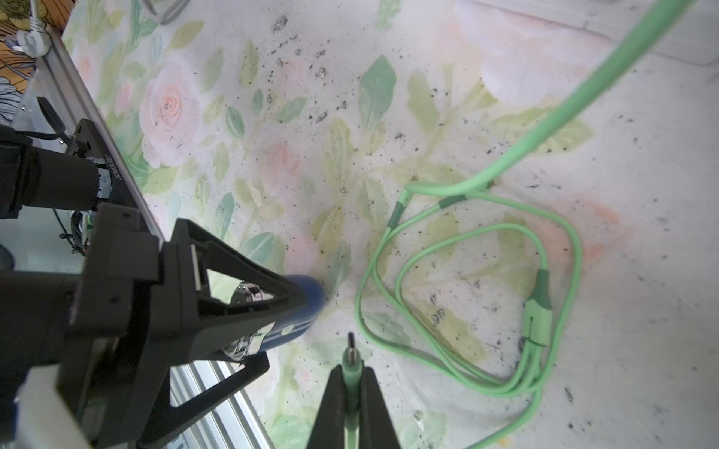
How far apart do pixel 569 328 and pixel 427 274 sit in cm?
8.6

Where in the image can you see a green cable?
(544,311)

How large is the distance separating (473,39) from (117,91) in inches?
16.80

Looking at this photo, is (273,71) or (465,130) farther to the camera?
(273,71)

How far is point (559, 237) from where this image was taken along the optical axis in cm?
15.3

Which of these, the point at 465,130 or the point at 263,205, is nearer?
the point at 465,130

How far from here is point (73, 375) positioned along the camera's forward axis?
82 millimetres

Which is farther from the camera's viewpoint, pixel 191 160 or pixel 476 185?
pixel 191 160

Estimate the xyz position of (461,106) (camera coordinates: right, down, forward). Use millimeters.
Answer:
(75, -83, 174)

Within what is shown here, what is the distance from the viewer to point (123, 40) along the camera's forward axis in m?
0.328

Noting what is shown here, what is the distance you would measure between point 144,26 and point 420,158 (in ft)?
1.257

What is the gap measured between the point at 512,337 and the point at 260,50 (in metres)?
0.308

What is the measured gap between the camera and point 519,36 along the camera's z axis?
16.2 centimetres

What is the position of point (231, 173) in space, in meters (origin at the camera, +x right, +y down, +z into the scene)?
(-0.122, -0.057, 0.253)

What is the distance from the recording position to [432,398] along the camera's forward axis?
18.0 centimetres

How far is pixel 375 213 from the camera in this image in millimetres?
197

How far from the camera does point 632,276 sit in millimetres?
140

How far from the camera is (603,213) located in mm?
145
